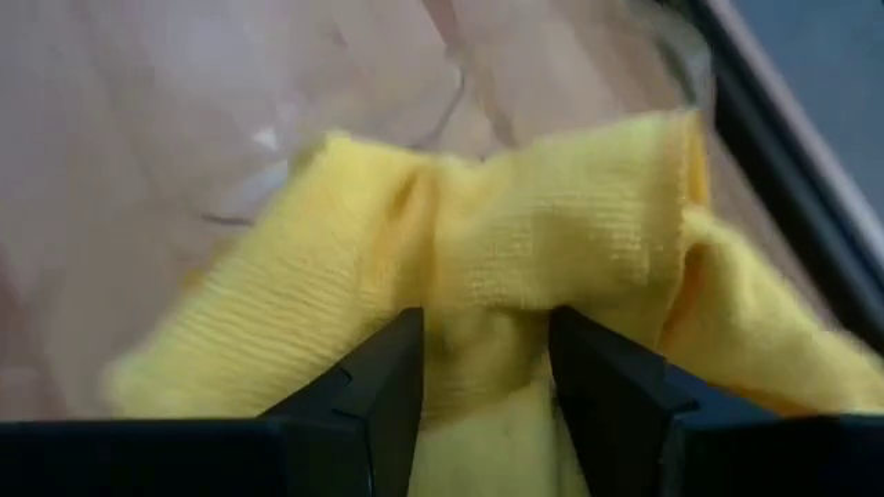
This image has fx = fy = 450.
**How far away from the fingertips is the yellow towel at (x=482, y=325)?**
0.4 centimetres

